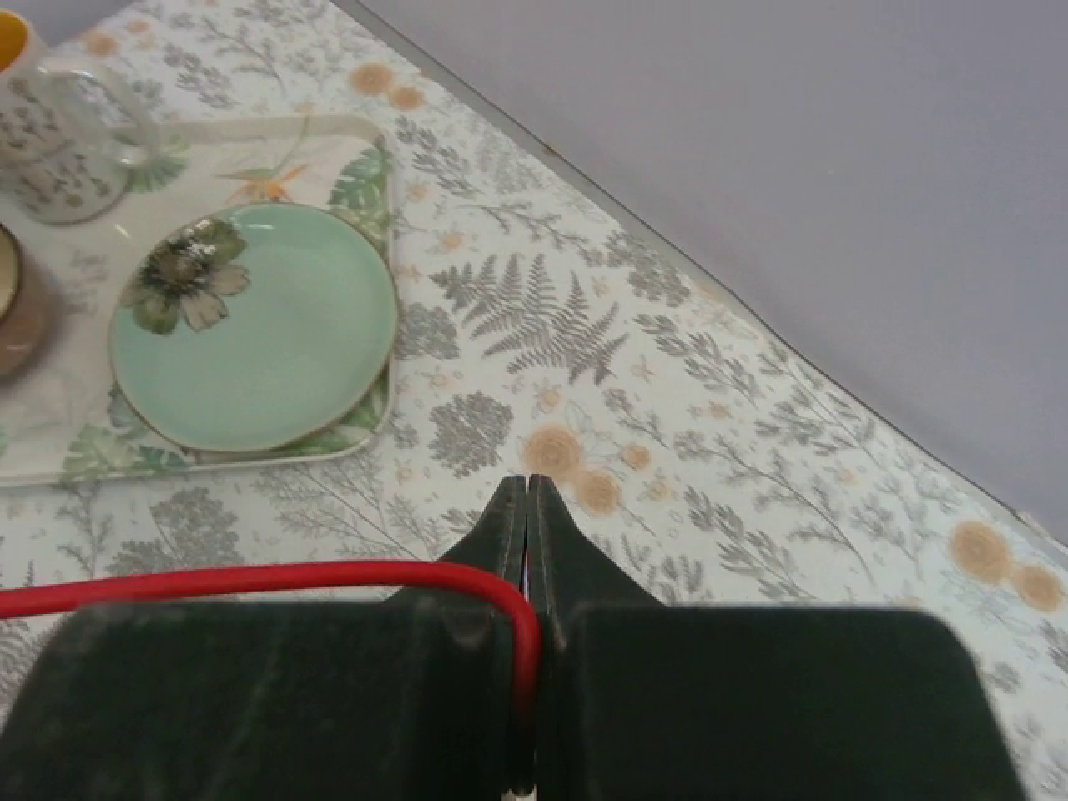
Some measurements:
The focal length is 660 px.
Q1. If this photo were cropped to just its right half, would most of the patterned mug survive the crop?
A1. No.

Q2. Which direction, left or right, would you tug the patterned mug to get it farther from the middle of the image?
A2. Left.

